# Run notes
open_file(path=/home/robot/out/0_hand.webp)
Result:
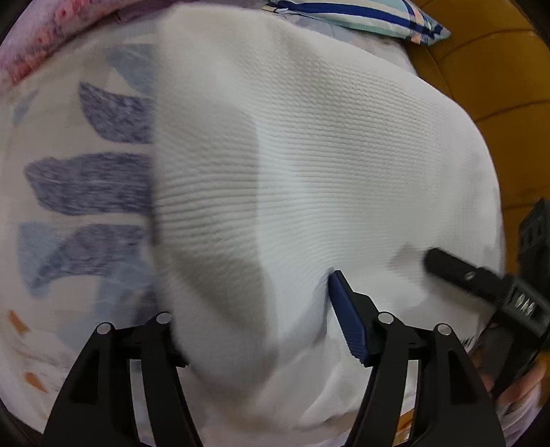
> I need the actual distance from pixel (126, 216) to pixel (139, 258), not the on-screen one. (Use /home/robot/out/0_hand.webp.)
3.9cm.
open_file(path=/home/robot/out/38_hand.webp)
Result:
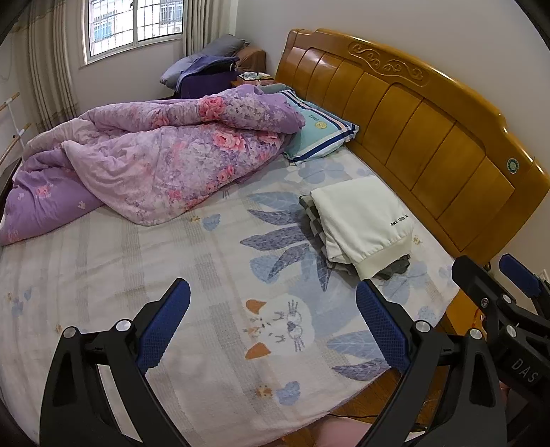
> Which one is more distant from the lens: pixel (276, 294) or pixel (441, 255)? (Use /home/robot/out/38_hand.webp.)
Pixel (441, 255).
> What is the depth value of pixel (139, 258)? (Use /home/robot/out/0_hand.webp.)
16.1cm.
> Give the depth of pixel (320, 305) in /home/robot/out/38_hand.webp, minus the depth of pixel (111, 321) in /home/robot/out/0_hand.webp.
41.2cm.
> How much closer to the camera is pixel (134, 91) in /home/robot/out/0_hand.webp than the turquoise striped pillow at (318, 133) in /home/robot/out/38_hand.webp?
79.3cm.
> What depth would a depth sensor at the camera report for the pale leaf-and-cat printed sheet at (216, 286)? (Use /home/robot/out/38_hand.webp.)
55.4cm.
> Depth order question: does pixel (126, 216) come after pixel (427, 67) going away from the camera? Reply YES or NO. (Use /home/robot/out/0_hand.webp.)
NO.
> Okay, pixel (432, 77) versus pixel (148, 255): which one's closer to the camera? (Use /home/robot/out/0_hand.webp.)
Pixel (148, 255).
